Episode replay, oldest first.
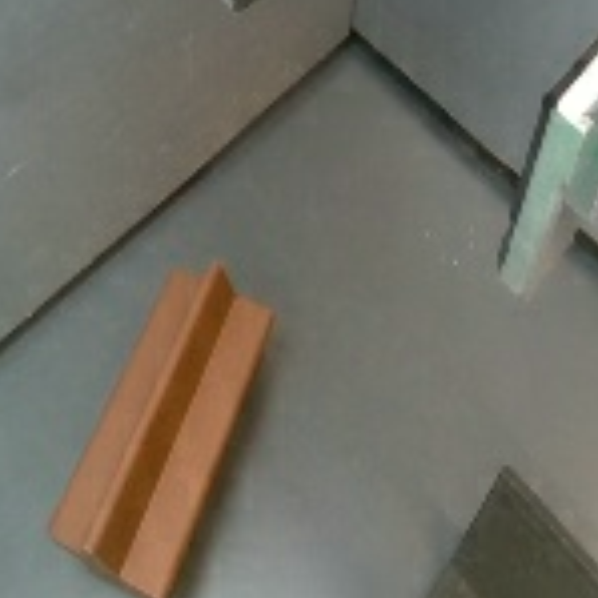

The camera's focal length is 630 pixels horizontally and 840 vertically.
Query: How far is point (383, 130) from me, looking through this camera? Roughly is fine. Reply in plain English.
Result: Close to 37 centimeters.
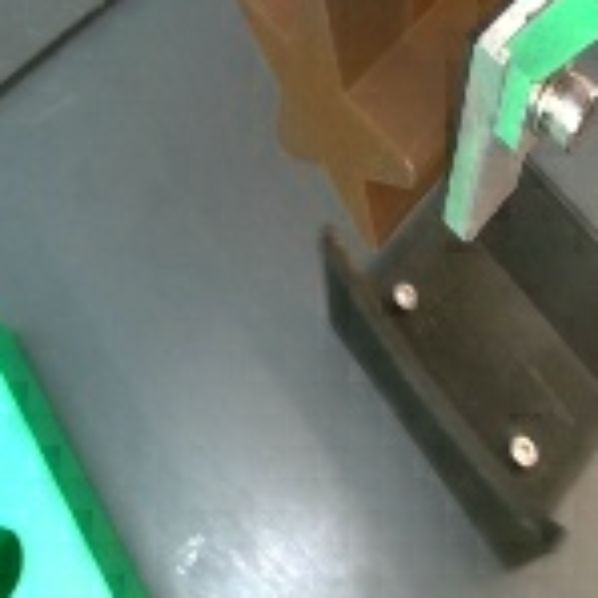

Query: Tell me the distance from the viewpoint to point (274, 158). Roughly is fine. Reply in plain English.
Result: I'd say 35 centimeters.
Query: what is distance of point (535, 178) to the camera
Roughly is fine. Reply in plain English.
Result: Estimated at 29 centimeters.
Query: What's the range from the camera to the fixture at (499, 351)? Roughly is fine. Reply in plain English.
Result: 30 centimeters from the camera.
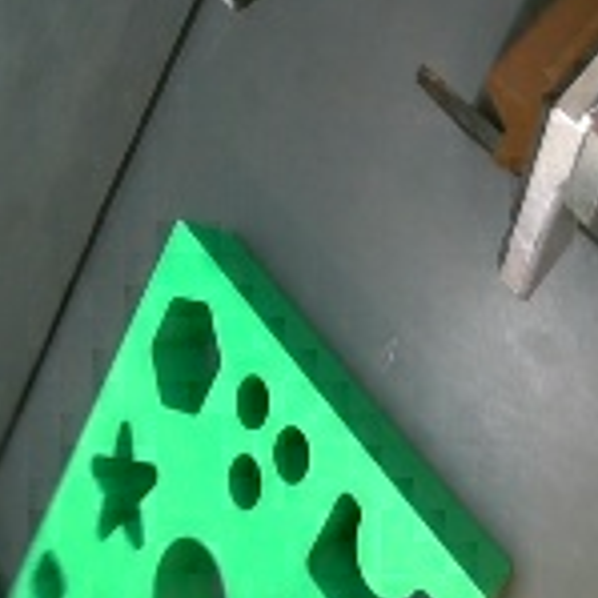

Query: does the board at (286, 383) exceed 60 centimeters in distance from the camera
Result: No.
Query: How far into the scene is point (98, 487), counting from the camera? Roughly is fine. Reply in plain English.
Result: Estimated at 40 centimeters.
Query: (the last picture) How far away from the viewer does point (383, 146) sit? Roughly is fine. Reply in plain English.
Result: It's roughly 37 centimeters from the lens.
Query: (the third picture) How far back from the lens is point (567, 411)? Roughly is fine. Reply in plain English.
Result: Maybe 31 centimeters.
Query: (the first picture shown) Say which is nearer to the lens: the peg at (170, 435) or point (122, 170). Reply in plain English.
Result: It's the peg at (170, 435).
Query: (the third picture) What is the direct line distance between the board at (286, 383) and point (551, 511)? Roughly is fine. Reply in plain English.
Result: 14 centimeters or so.
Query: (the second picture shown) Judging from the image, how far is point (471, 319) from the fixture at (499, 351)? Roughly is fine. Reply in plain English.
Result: That's roughly 2 centimeters.
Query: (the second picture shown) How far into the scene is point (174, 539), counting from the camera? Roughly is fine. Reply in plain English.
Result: 30 centimeters from the camera.
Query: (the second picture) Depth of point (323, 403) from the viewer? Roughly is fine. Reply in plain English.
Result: 31 centimeters.
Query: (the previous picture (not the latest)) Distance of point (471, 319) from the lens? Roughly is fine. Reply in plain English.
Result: 30 centimeters, roughly.
